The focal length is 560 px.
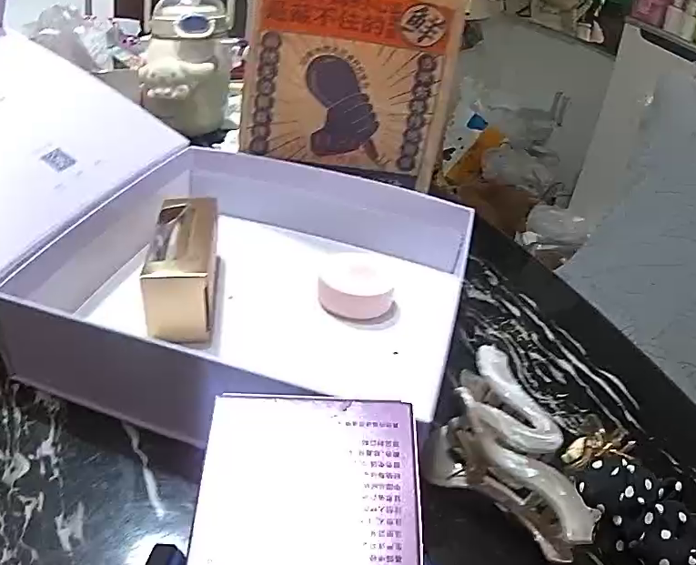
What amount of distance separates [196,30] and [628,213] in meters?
0.70

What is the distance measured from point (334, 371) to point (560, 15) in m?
2.51

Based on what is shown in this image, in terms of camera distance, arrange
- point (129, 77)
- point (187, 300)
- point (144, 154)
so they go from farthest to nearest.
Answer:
1. point (129, 77)
2. point (144, 154)
3. point (187, 300)

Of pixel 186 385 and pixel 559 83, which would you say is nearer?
pixel 186 385

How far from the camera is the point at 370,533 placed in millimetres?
108

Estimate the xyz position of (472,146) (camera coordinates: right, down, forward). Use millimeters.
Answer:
(490, -553, 2137)

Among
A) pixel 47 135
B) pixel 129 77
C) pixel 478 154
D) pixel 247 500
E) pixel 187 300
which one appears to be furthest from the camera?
pixel 478 154

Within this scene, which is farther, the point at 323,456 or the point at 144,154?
the point at 144,154

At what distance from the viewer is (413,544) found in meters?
0.11

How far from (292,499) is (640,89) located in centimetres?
182.0

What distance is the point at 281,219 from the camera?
1.414ft

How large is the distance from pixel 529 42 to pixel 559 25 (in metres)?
0.19

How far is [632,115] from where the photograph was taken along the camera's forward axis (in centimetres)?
155.9

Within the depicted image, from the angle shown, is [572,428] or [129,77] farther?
[129,77]

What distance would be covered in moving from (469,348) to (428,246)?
0.09m

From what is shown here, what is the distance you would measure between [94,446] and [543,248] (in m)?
1.63

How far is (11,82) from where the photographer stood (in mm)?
346

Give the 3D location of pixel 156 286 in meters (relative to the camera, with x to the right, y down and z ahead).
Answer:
(-0.100, 0.000, 0.284)

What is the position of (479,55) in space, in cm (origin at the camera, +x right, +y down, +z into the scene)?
(56.4, -98.6, 221.1)

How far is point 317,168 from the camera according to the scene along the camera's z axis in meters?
0.43

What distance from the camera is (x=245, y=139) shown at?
16.26 inches

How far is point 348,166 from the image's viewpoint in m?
0.43

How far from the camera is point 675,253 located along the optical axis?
30.93 inches
